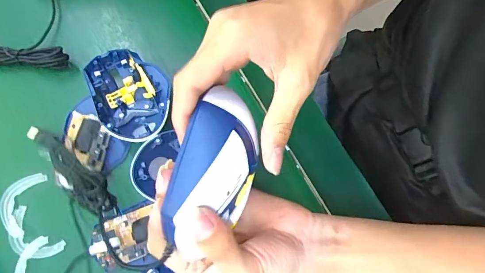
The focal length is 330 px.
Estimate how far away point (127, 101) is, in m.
0.32
